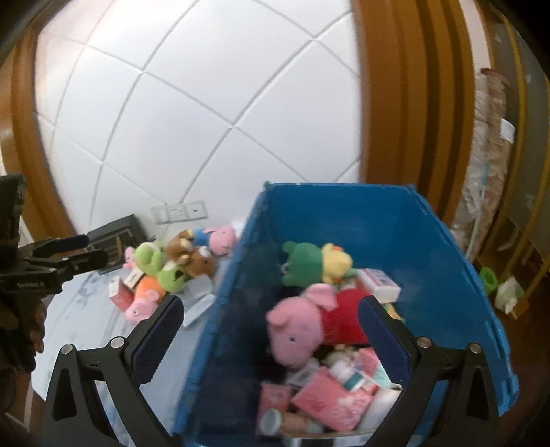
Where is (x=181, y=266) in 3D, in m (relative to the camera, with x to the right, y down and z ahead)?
(-0.284, 0.103, 0.628)

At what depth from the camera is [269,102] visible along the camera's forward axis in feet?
1.987

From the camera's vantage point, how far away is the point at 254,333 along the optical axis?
1.077 feet

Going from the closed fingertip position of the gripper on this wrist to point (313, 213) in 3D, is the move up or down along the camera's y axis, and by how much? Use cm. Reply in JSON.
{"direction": "up", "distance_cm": 9.3}

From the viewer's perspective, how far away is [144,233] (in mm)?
887

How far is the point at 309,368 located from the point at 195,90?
81.3cm

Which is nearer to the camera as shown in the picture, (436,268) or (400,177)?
(436,268)

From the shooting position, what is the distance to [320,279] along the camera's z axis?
22.68 inches

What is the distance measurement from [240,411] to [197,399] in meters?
0.127

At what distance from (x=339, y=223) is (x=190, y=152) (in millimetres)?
565

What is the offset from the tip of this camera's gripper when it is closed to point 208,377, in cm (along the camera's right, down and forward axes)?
(-6.9, 11.8, 5.4)

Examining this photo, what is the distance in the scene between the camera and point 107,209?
80.3 centimetres

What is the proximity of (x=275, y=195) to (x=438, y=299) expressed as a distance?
0.467 metres

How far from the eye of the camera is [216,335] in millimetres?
221

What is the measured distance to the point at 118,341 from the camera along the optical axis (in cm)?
6.0

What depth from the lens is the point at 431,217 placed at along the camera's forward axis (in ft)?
1.188

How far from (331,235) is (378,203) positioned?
0.543 ft

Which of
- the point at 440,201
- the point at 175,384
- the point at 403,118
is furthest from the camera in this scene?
the point at 440,201

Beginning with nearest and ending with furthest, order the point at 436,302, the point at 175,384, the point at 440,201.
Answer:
the point at 436,302 → the point at 175,384 → the point at 440,201

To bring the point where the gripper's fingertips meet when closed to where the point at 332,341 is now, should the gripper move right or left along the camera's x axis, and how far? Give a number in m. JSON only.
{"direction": "right", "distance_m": 0.100}

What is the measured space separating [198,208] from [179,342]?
522mm

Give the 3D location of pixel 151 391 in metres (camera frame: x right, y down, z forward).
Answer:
(-0.310, 0.409, 0.373)

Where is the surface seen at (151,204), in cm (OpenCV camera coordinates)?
(-51.1, -12.6, 80.6)

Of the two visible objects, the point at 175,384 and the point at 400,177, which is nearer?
the point at 175,384

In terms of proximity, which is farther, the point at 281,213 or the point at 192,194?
the point at 192,194

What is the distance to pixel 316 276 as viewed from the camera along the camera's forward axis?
0.572 metres

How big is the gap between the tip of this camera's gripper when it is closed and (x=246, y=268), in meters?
0.208
